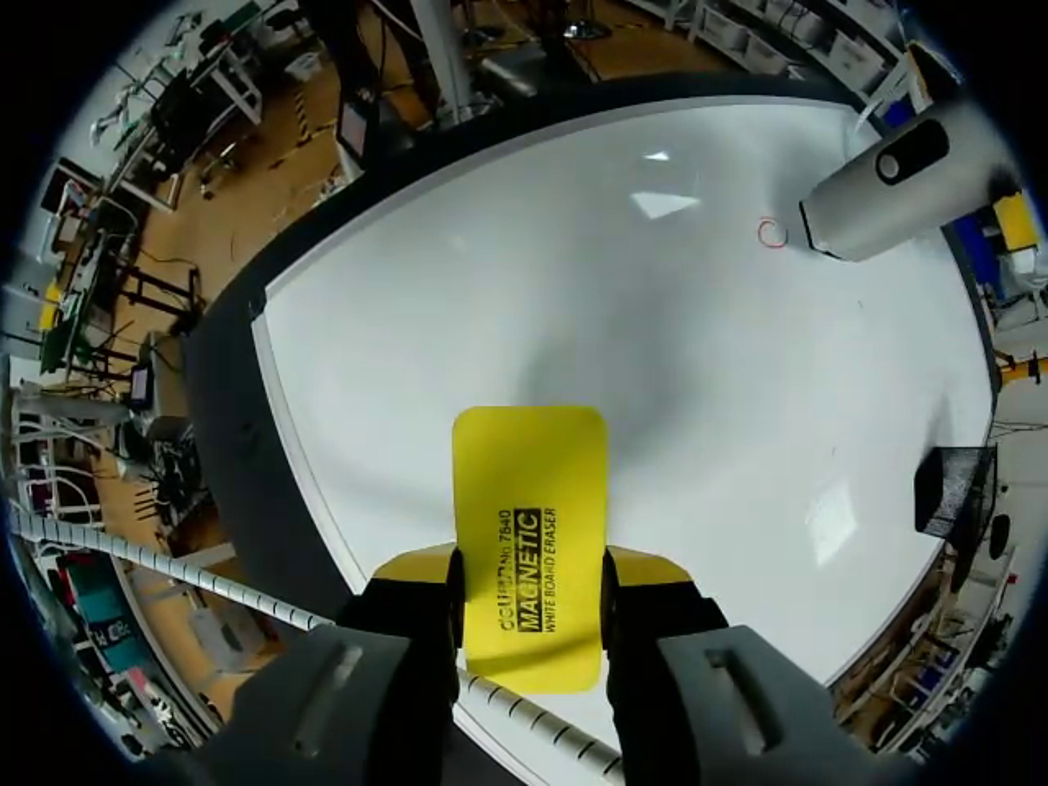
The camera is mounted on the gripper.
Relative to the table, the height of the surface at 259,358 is 0.00 m.
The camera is 0.19 m above the table.
